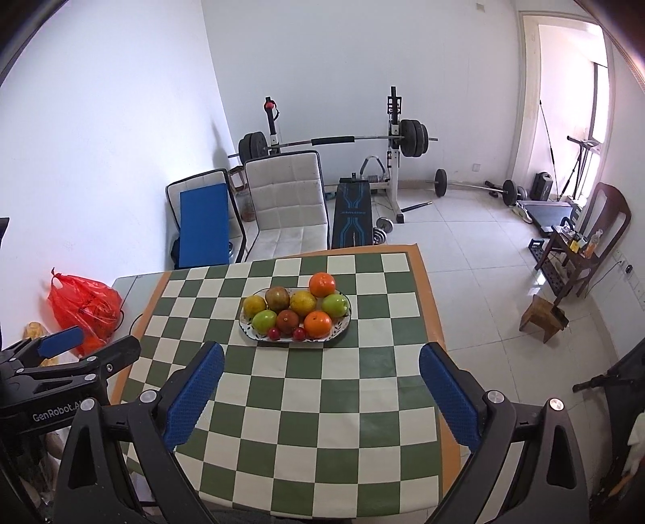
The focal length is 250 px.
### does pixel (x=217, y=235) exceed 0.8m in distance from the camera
yes

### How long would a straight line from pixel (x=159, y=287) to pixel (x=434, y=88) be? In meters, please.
Roughly 2.53m.

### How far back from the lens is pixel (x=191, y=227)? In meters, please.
About 1.20m from the camera.

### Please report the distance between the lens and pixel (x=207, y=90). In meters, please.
I'd say 1.50m.

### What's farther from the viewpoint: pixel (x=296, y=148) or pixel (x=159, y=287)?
My answer is pixel (x=296, y=148).

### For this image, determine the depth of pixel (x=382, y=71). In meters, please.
I'd say 1.56m.

